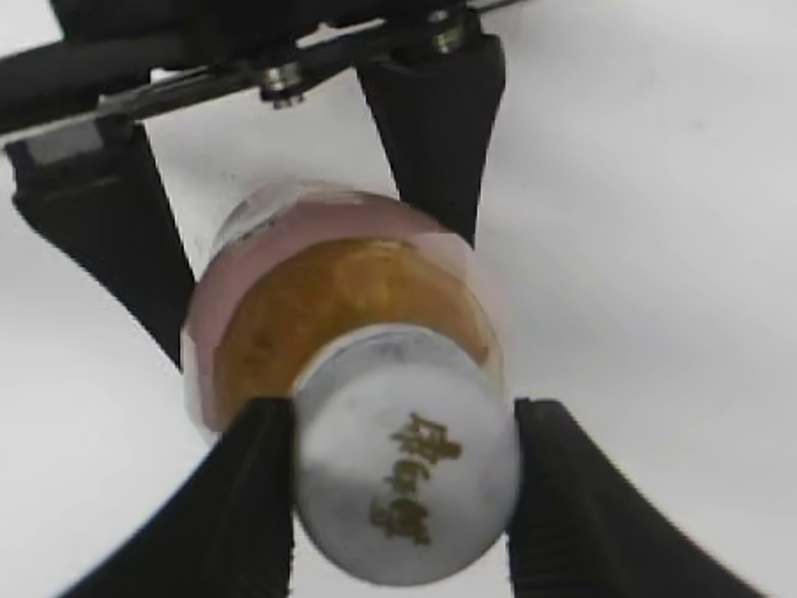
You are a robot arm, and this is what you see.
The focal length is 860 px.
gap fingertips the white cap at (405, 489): 9 mm
